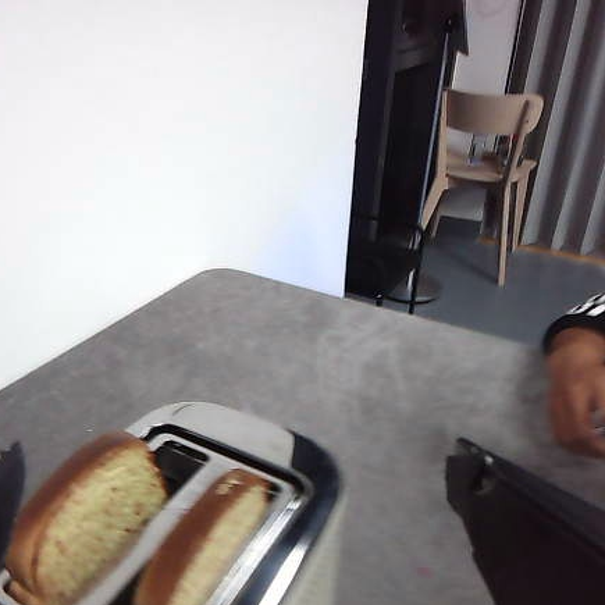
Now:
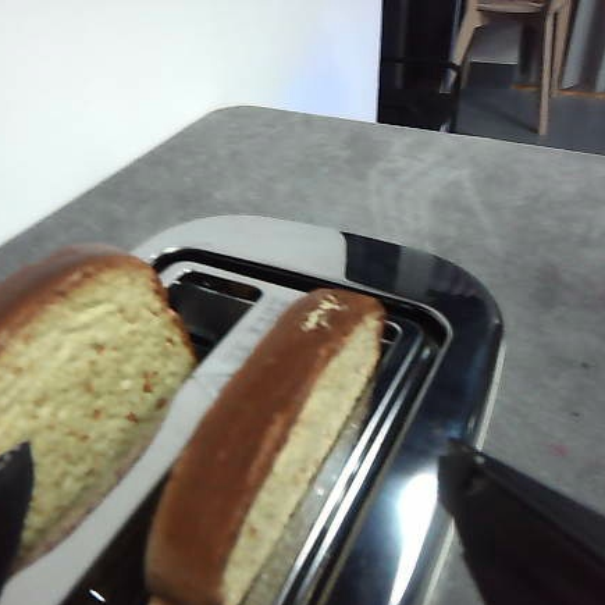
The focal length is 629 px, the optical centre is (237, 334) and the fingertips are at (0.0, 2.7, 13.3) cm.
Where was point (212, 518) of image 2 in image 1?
[167, 582]
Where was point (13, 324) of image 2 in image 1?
[77, 479]
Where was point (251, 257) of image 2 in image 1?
[206, 434]
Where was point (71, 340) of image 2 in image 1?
[102, 486]
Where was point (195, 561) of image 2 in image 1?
[157, 602]
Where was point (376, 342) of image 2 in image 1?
[262, 498]
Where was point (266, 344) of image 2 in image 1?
[202, 498]
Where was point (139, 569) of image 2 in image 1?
out of view
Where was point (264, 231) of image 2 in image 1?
[216, 417]
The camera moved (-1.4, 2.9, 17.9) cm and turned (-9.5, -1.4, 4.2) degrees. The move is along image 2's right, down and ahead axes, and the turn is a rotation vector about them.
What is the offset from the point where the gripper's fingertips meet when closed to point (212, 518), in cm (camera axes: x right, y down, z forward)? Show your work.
In image 1: (167, 582)
Lens distortion: small
Without the rotation = (167, 582) rotated by (9.5, 1.4, -4.2) degrees = (199, 471)
Disparity in y = 471 - 518 = -47 px
Pixels from centre = 471 - 334 = 137 px
Depth = (focal length * move down - pixels from centre * move ahead) / disparity = (629 * 2.9 - 137 * 17.9) / (-47) = (1824.1 - 2452.3) / (-47) = -628.2 / (-47) = 13.4 cm
Right of the camera = (x - centre x) * depth / focal length = (212 - 237) * 13.4 / 629 = -0.5 cm
Down from the camera = (y - centre y) * depth / focal length = (518 - 334) * 13.4 / 629 = 3.9 cm
From the fingertips = (right, down, depth) - fingertips = (-0.5, 3.9, 13.4) - (0.0, 2.7, 13.3) = (-0.5, 1.2, 0.1) cm
Is that point where the fingertips would close? maybe
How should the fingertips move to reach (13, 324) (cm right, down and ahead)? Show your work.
In image 1: (77, 479)
Lens distortion: small
Without the rotation = (77, 479) rotated by (9.5, 1.4, -4.2) degrees = (104, 382)
Disparity in x = 104 - 13 = 91 px
Pixels from centre = 104 - 237 = -133 px
Depth = (focal length * move right - pixels from centre * move ahead) / disparity = (629 * (-1.4) - (-133) * 17.9) / 91 = (-880.6 - (-2380.7)) / 91 = 1500.1 / 91 = 16.5 cm
Right of the camera = (x - centre x) * depth / focal length = (13 - 237) * 16.5 / 629 = -5.9 cm
Down from the camera = (y - centre y) * depth / focal length = (324 - 334) * 16.5 / 629 = -0.3 cm
From the fingertips = (right, down, depth) - fingertips = (-5.9, -0.3, 16.5) - (0.0, 2.7, 13.3) = (-5.9, -3.0, 3.2) cm
Is that point where the fingertips would close? no
